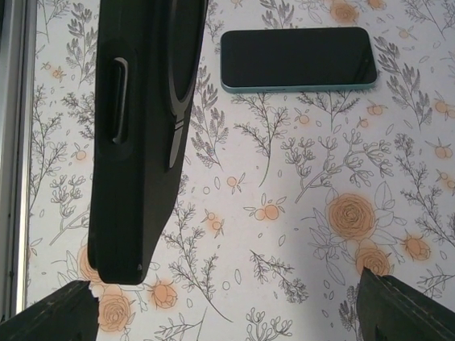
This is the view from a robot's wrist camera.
> how far r the fingers from the phone near x=291, y=60
Reply in plain English.
The gap from the gripper tips to the phone near x=291, y=60 is around 0.284 m.
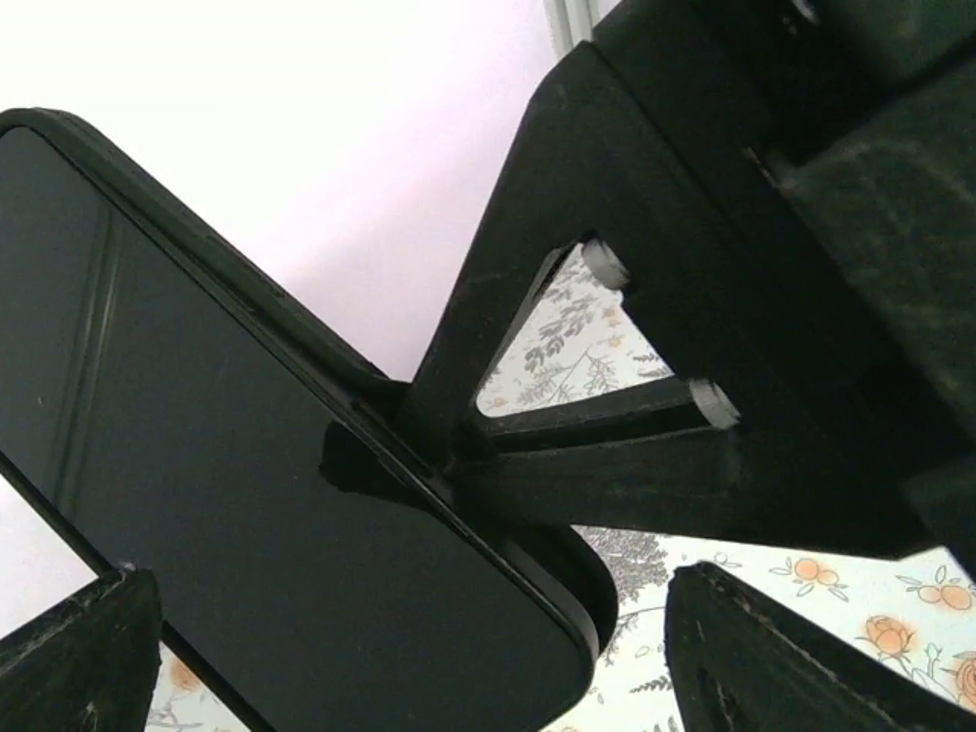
> how far r the fingers from the phone
Reply in plain English.
The gap from the gripper tips to the phone is around 0.064 m.
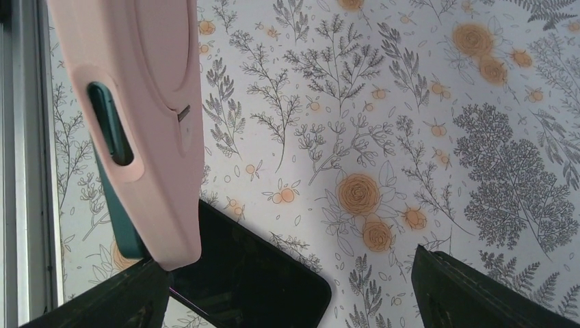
> how far r the fingers from the pink case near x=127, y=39
Reply in plain English.
The gap from the gripper tips to the pink case is around 0.079 m.
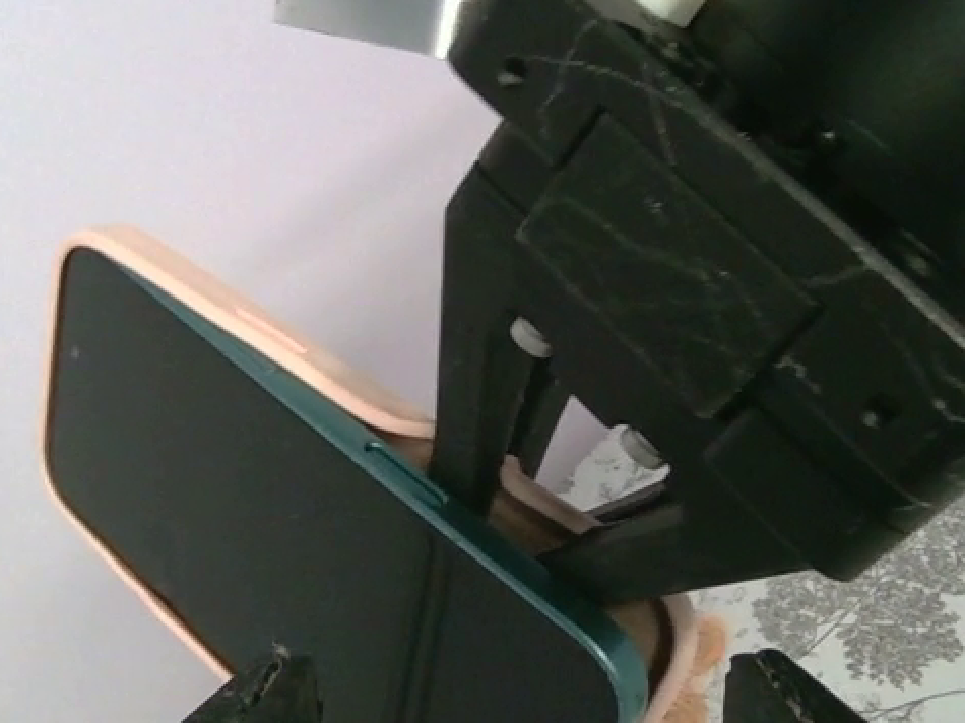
> how far r the fingers from the pink phone case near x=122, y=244
Reply in plain English.
The gap from the gripper tips to the pink phone case is around 0.125 m.
